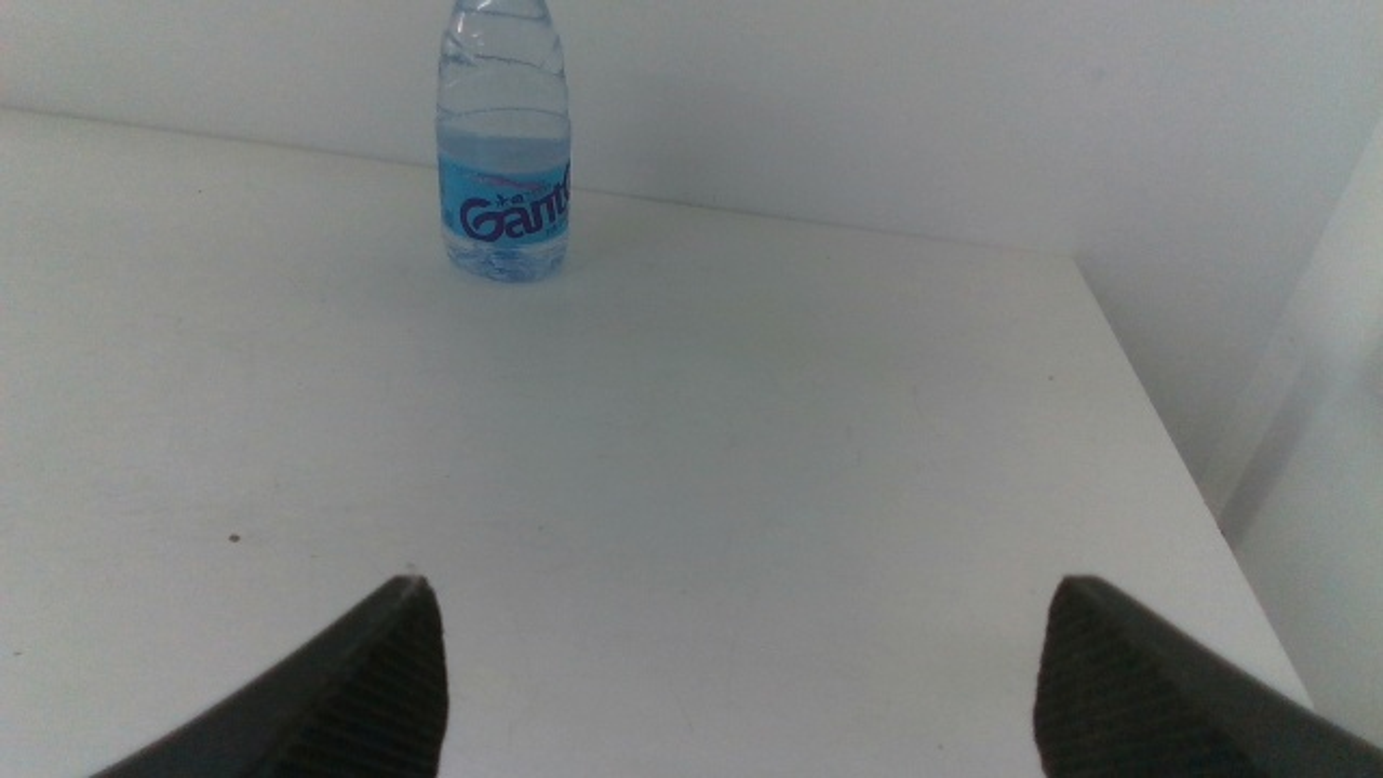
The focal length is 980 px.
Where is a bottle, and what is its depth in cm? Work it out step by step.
Pixel: (502, 72)
Edge pixels: (437, 140), (569, 140)
Apparent span = 569 - 437 = 132 px
Real span ~ 6.4 cm
Distance = focal length * real span / apparent span = 980 * 6.4 / 132 = 47.5 cm
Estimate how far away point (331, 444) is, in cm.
39.0
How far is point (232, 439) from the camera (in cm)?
38.4
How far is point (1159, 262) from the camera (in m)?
0.64
